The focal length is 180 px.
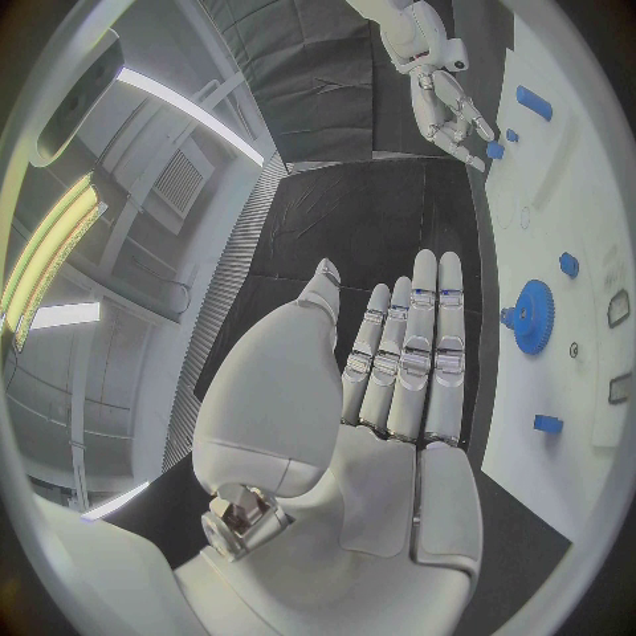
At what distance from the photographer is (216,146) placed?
5.867 ft

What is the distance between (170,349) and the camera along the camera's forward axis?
1.34m

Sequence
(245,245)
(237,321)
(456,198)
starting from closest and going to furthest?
(456,198), (237,321), (245,245)

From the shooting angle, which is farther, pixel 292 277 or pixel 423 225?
pixel 292 277

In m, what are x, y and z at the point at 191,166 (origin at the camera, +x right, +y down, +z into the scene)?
(-1.615, -1.537, 1.585)

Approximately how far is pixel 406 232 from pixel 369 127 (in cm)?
68.5

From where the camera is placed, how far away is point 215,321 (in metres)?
1.20

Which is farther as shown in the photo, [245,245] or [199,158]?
[199,158]

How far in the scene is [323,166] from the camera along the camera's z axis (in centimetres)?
115.8

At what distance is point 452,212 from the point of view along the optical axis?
656mm

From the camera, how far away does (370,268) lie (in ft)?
2.56

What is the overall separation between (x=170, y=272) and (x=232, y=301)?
4.164ft

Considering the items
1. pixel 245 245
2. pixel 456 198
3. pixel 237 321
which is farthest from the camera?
pixel 245 245

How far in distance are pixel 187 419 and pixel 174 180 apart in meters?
2.10

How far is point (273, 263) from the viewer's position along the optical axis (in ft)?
3.45

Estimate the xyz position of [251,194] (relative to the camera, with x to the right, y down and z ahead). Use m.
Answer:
(-0.708, -1.023, 1.575)

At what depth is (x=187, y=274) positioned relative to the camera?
60.69 inches

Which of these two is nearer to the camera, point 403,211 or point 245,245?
point 403,211

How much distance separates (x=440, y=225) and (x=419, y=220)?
0.10 m

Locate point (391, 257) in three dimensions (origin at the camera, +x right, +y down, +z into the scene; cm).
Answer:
(31.4, -22.3, 74.6)

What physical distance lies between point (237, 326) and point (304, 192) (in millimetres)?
841

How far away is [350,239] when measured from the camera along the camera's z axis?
0.87 meters

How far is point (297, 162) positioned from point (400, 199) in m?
0.90
